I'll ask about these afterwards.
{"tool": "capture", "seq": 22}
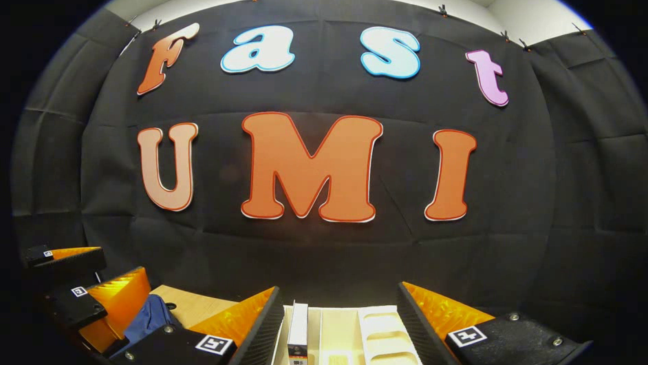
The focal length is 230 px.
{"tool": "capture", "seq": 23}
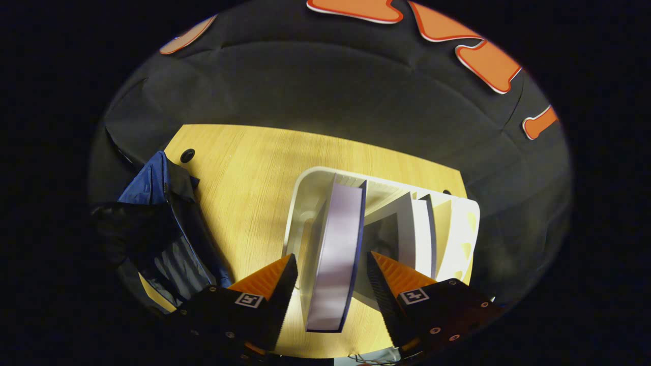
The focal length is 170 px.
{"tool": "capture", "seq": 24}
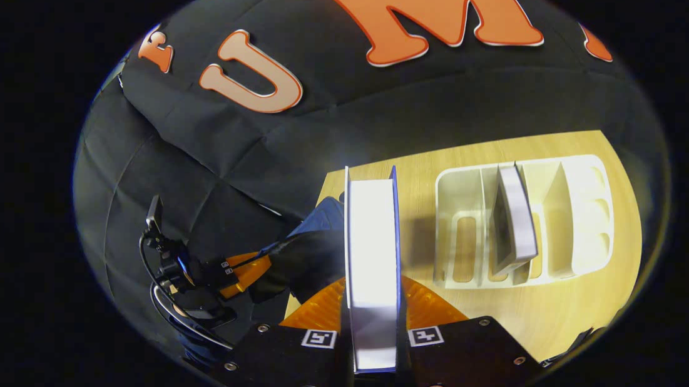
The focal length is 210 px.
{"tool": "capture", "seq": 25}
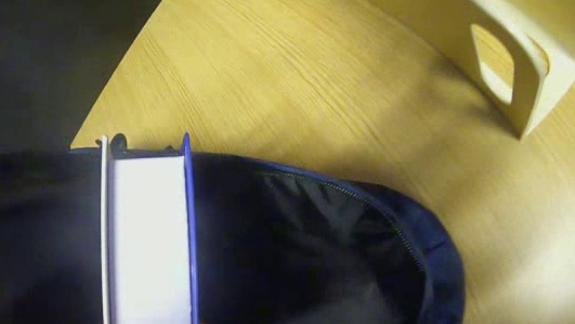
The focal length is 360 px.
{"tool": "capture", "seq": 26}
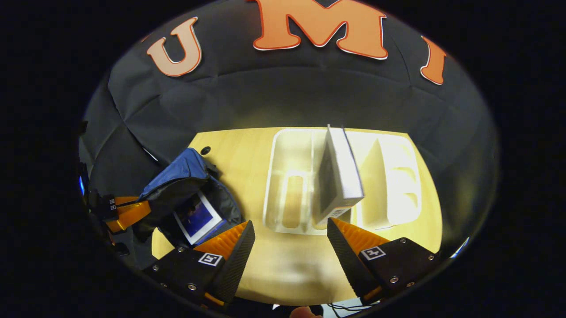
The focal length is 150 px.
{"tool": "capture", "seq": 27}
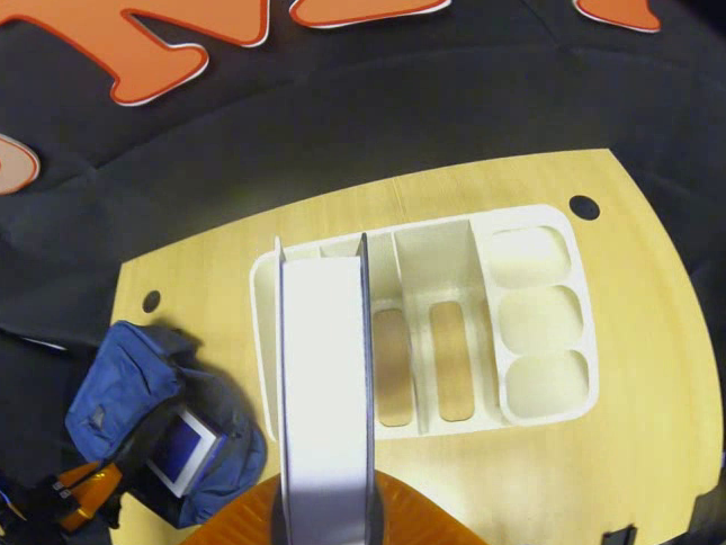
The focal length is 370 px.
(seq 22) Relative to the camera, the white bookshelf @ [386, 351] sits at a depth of 0.274 meters.
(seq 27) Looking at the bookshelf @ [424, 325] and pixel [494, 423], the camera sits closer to pixel [494, 423].
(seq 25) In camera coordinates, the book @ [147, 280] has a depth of 0.115 meters.
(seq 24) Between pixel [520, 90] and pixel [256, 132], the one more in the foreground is pixel [520, 90].
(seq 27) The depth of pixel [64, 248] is 0.522 meters.
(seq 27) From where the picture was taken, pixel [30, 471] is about 0.606 meters away.
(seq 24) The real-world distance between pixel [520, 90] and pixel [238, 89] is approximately 0.682 meters.
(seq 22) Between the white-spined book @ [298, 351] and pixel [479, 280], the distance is 0.693 meters.
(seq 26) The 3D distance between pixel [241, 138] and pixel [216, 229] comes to 0.424 meters.
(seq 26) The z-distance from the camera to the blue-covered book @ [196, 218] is 0.320 meters.
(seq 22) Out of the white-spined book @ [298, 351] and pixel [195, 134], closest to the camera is the white-spined book @ [298, 351].
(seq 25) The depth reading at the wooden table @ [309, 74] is 0.312 meters.
